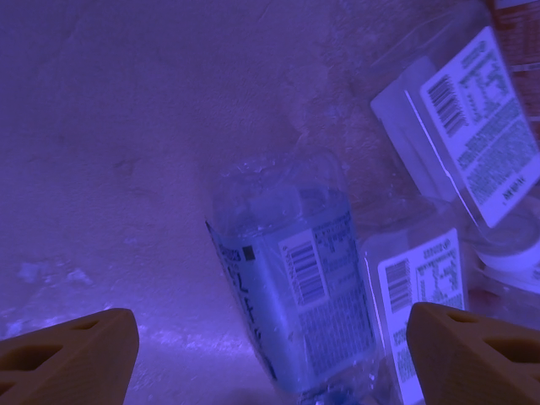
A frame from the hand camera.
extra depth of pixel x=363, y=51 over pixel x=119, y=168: 1.2 inches
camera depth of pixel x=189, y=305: 6.9 inches
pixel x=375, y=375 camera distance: 6.5 inches
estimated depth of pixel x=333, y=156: 7.4 inches
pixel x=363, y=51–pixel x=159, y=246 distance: 6.0 inches
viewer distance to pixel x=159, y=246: 6.5 inches
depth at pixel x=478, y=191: 6.9 inches
